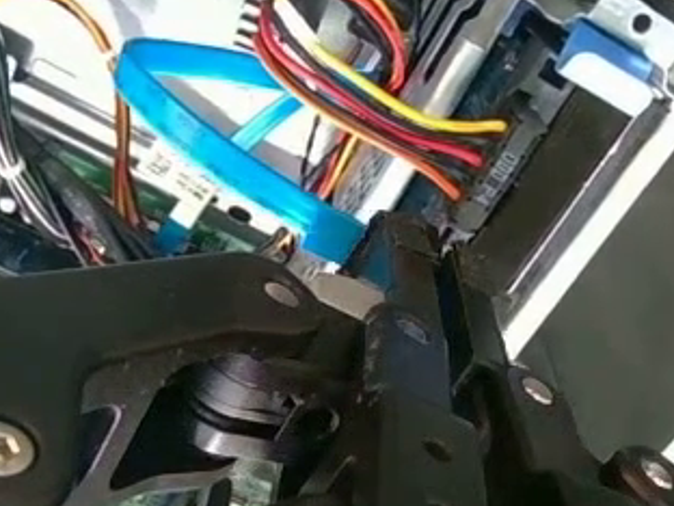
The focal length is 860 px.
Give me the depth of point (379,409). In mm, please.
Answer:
Close to 93 mm.
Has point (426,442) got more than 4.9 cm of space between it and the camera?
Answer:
Yes.
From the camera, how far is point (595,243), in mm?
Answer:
Roughly 168 mm.
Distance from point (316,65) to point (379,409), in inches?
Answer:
Around 3.4 in.
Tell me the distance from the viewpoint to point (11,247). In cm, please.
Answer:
Close to 30.8 cm.
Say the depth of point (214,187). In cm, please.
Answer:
It's 27.3 cm away.
